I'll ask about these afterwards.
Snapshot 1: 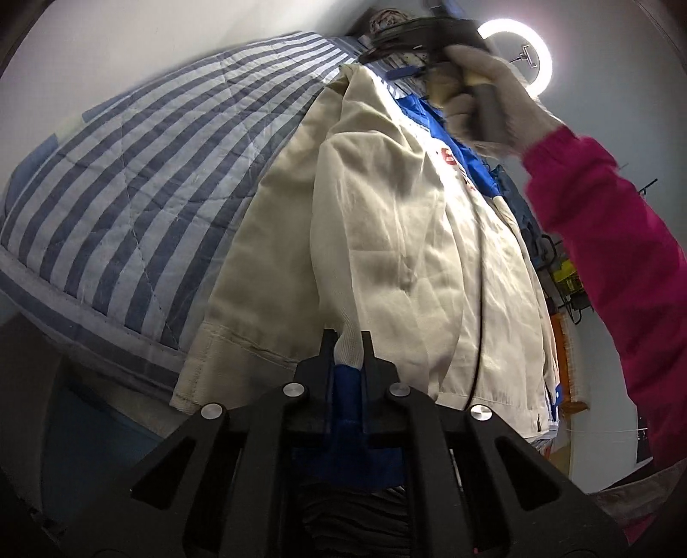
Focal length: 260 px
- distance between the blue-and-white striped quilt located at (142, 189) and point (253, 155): 10.0 cm
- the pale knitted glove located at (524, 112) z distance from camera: 16.4 cm
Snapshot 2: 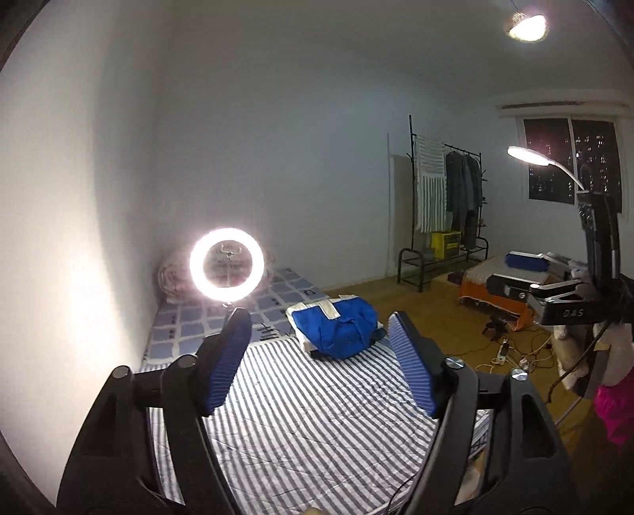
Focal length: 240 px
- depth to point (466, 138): 326.1 cm
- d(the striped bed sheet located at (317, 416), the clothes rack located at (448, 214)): 289.8 cm
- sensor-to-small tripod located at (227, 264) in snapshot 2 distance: 86.1 cm
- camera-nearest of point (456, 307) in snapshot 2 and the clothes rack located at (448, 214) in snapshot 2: point (456, 307) in snapshot 2
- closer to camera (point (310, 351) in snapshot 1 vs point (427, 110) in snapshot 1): point (310, 351) in snapshot 1
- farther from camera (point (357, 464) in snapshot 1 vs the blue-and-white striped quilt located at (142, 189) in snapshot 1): the blue-and-white striped quilt located at (142, 189) in snapshot 1
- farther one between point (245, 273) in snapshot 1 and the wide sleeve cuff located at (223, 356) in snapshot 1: point (245, 273) in snapshot 1
